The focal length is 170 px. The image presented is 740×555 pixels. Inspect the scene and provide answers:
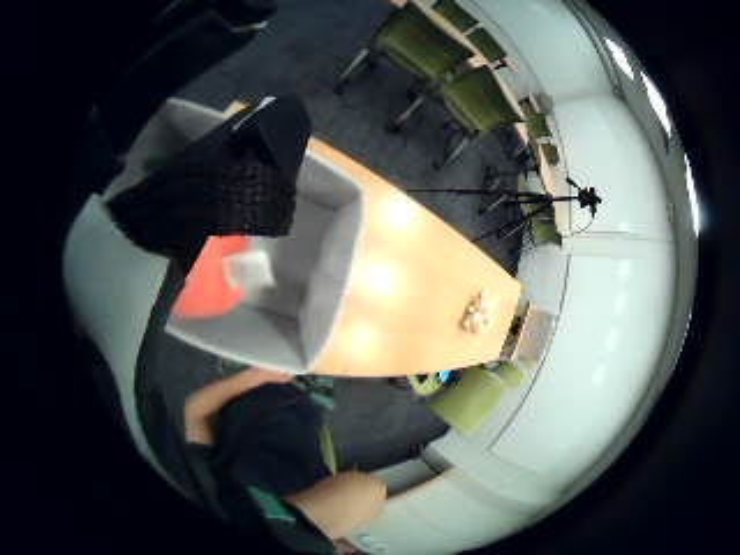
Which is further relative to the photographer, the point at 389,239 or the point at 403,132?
the point at 403,132

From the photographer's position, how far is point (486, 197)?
1664 mm

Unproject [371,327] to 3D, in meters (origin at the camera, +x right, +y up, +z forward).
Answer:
(-0.010, -0.138, 0.386)

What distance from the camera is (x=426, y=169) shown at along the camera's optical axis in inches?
50.13

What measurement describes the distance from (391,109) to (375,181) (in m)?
1.34

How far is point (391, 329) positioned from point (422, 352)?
152 millimetres

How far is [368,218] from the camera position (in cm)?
35.6

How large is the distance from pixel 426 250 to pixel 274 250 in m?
0.35

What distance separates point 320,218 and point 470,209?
167.3 cm

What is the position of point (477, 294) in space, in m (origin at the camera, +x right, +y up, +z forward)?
(0.368, -0.101, 0.571)

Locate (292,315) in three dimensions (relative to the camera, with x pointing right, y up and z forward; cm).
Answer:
(-15.7, -9.3, 30.5)

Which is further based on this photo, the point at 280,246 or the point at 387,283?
the point at 387,283

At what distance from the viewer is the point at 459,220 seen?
1.46 m

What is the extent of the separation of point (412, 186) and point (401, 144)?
1.157 feet

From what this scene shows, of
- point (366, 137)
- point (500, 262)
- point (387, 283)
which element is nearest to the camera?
point (387, 283)

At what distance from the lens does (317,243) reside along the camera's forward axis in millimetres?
313

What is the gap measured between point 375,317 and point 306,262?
0.643 ft

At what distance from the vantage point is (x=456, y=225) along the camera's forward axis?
145.2 cm

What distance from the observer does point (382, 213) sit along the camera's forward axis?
1.215 ft

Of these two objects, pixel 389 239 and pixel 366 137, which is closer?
pixel 389 239

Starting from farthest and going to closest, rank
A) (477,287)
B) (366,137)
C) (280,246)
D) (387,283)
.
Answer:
(366,137) → (477,287) → (387,283) → (280,246)

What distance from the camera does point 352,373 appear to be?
0.38 m

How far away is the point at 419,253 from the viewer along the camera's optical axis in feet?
1.40
